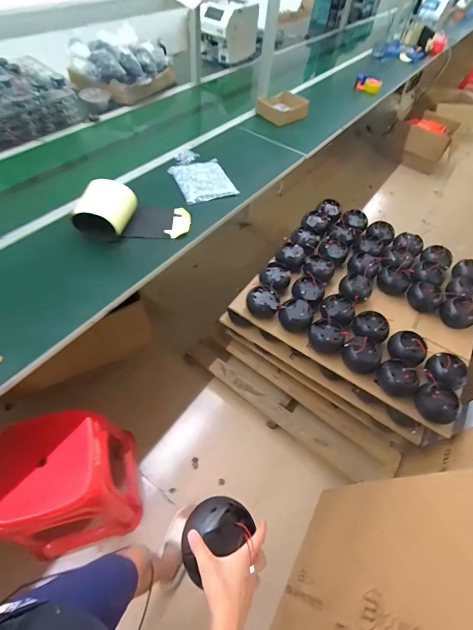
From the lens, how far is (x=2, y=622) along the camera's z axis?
403 mm

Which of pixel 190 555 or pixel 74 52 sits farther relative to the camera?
pixel 74 52

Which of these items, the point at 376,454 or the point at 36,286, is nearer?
the point at 36,286

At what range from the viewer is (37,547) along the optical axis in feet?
3.404

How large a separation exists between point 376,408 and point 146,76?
1.882 meters

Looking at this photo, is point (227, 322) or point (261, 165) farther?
point (261, 165)

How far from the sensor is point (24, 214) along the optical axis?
1296 mm

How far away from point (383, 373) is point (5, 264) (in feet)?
4.115

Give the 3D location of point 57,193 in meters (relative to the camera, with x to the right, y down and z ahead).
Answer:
(-0.743, -0.507, 1.346)

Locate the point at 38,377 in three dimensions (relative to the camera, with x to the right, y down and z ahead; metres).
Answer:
(-0.848, 0.266, 1.411)

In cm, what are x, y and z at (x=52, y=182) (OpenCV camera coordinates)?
(-74.7, -54.2, 131.9)

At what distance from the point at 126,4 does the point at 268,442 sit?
157.8cm

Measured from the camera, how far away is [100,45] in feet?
5.053

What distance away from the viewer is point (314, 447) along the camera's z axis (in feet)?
4.385

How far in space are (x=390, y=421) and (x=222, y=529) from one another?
855 millimetres

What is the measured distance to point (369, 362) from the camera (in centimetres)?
109.3

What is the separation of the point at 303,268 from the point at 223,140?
2.312 feet

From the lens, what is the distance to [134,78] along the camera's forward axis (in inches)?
62.60

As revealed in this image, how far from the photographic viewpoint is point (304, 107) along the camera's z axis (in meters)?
1.545

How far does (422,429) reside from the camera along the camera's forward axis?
1.114 meters

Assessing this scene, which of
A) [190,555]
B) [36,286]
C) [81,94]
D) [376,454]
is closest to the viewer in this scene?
[190,555]

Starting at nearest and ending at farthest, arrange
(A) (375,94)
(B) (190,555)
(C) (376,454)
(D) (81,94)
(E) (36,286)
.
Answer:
1. (B) (190,555)
2. (E) (36,286)
3. (C) (376,454)
4. (D) (81,94)
5. (A) (375,94)

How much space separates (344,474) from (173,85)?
2056 millimetres
